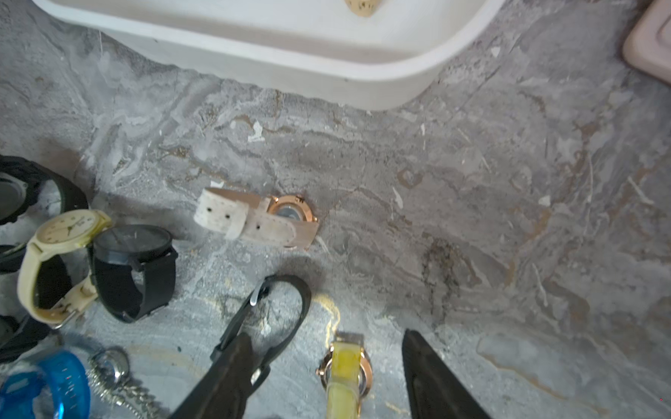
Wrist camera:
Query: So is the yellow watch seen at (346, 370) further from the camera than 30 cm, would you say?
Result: No.
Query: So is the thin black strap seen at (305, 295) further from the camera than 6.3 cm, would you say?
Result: Yes.
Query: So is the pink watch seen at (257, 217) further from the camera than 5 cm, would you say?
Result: Yes.
